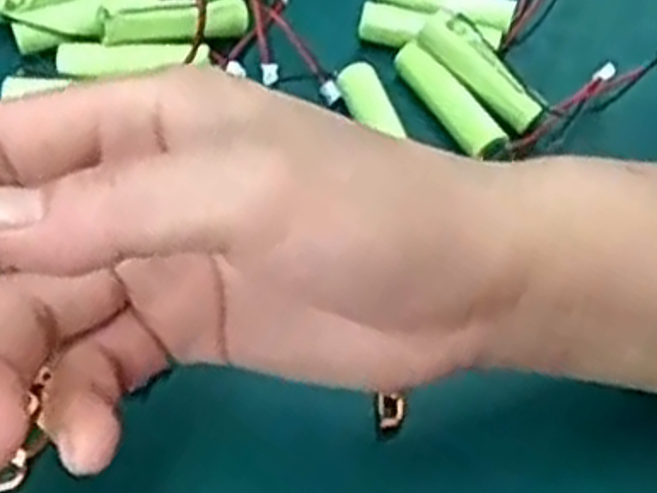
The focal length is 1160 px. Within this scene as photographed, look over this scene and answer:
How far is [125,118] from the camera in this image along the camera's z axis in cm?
25.4

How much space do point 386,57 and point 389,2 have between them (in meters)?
0.021

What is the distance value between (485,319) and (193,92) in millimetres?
82

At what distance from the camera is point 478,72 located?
1.274ft

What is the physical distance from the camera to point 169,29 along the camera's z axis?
389mm

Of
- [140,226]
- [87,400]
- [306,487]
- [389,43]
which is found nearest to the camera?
[140,226]

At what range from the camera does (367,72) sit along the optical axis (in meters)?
0.393

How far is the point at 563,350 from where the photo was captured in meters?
0.283

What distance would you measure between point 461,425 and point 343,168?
116 millimetres

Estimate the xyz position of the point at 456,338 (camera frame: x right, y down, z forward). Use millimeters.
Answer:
(29, 21, 263)

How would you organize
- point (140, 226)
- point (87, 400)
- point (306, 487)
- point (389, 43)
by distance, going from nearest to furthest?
point (140, 226)
point (87, 400)
point (306, 487)
point (389, 43)

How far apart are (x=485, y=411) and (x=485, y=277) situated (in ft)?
0.287

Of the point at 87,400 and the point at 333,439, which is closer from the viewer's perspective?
the point at 87,400

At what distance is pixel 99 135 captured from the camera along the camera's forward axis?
0.255 m

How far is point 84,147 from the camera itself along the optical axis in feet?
0.841

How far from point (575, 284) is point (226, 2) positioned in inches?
7.82

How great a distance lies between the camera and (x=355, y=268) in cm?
24.0

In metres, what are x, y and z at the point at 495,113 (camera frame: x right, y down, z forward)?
(0.057, -0.045, 0.388)

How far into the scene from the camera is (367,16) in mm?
410

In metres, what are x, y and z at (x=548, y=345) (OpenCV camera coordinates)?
(0.053, 0.024, 0.280)

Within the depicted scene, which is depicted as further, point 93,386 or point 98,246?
point 93,386

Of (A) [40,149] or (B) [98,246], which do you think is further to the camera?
(A) [40,149]

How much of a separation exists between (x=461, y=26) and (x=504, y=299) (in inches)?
6.27
